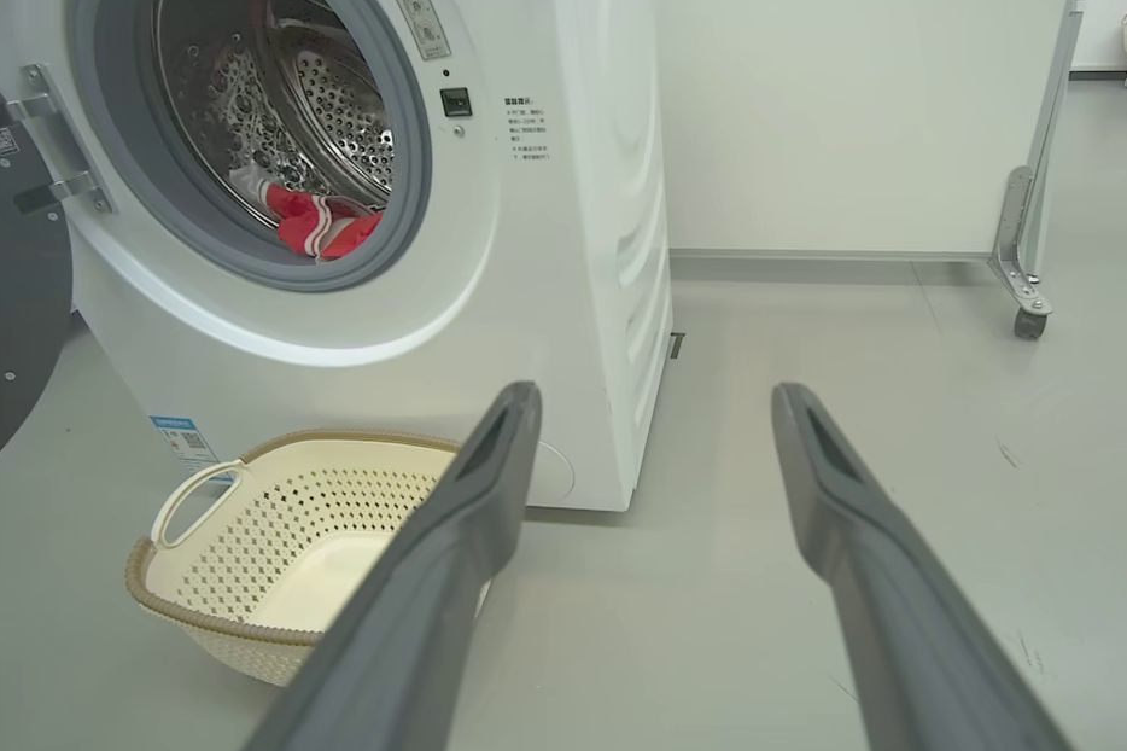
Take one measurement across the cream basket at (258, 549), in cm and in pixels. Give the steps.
True size ≈ 24.5 cm
Opposite edges: (193, 638), (346, 431)
Size in the image = √((346 - 193)² + (638 - 431)²) = 257 px
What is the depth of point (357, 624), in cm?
6.6
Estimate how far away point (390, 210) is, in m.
0.534
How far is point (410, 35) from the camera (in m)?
0.453
